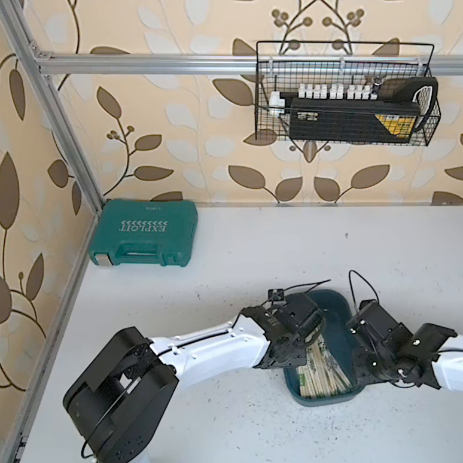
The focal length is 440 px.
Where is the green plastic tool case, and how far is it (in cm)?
(158, 231), 110.4 cm
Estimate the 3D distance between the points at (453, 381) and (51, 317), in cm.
91.8
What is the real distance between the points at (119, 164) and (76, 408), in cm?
81.2
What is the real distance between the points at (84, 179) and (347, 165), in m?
0.697
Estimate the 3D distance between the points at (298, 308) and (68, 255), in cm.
65.6
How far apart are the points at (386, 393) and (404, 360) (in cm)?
30.9
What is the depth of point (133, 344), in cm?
48.9
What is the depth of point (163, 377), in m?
0.469
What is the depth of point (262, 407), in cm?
88.2
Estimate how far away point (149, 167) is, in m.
1.166
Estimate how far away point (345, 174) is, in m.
1.185
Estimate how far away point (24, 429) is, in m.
0.903
